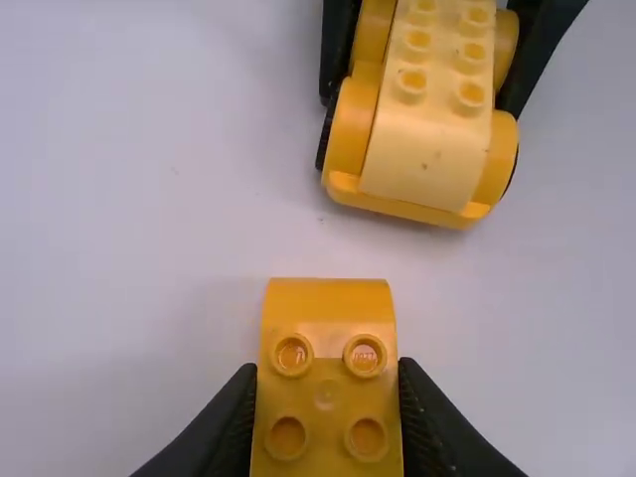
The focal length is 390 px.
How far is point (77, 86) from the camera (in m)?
0.144
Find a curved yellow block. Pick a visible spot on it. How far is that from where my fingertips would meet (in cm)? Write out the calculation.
Where the fingertips would meet: at (328, 383), depth ≈ 9.5 cm
Curved yellow block: at (327, 398), depth ≈ 8.3 cm
Forward = object depth - fingertip depth = 8.3 - 9.5 = -1.2 cm
Right of the fingertips ≈ 0.0 cm
Down from the fingertips ≈ -0.1 cm
Straight-line distance = sqrt(forward^2 + right^2 + down^2) = sqrt((-1.2)^2 + 0.0^2 + (-0.1)^2) = 1.2 cm
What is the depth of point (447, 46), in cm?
11.5
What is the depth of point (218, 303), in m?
0.119
